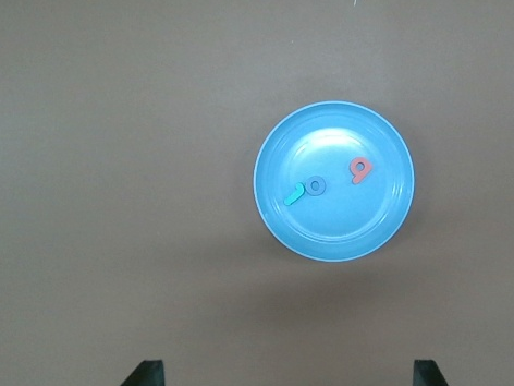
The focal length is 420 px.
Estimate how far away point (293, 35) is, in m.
0.52
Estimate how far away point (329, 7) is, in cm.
51.2
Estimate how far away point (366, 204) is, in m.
0.54
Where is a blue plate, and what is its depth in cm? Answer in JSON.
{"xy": [335, 233], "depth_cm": 54.1}
